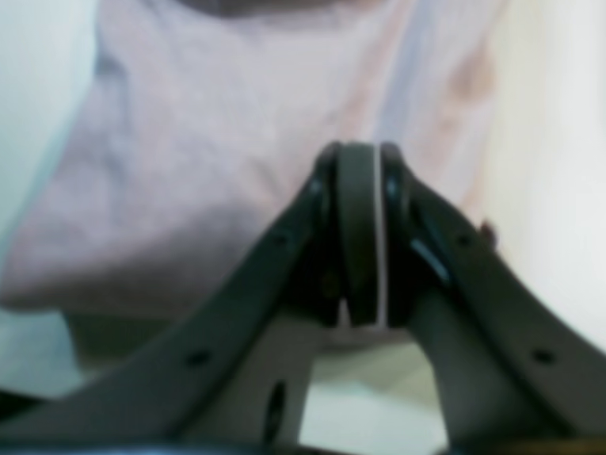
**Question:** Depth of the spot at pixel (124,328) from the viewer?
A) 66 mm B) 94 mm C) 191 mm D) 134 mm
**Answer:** C)

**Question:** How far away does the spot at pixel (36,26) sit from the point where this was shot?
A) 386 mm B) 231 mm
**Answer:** B)

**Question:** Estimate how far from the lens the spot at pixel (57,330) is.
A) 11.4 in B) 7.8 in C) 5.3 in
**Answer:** B)

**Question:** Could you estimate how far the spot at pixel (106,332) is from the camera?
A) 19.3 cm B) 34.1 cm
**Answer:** A)

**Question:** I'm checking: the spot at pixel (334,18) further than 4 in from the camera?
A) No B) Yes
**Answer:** B)

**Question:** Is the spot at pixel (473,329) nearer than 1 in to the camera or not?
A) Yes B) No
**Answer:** B)

